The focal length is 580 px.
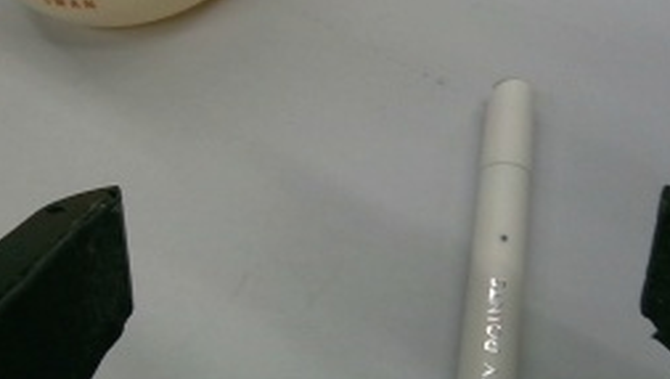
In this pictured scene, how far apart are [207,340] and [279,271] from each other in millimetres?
24

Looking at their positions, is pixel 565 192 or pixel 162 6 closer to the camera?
pixel 565 192

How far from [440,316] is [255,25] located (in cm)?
11.0

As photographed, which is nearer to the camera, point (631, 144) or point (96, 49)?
point (631, 144)

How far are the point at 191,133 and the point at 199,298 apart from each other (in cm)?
5.1

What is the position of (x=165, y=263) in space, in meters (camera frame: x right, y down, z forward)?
(-0.045, 0.020, 0.155)

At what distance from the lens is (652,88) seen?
6.36 inches

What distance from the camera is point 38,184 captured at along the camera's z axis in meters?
0.17

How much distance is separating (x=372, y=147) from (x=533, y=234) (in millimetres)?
49

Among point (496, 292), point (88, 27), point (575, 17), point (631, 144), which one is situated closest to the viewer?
point (496, 292)

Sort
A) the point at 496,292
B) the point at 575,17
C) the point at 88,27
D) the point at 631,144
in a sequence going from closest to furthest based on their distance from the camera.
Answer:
1. the point at 496,292
2. the point at 631,144
3. the point at 575,17
4. the point at 88,27

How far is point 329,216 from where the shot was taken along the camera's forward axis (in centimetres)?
15.5

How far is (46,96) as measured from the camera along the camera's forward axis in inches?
7.28

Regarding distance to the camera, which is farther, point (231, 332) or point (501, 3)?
point (501, 3)

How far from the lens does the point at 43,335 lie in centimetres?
6.9

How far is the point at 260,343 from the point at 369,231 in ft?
0.13

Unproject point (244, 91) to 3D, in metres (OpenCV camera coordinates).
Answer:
(-0.028, -0.030, 0.177)

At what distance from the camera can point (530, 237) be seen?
0.15 m

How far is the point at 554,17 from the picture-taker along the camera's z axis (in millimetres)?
176

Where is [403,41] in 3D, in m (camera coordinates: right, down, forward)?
(0.021, -0.047, 0.179)

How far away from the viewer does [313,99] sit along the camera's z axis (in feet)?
0.57

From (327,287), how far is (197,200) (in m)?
0.04

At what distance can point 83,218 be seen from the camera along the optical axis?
7.9cm
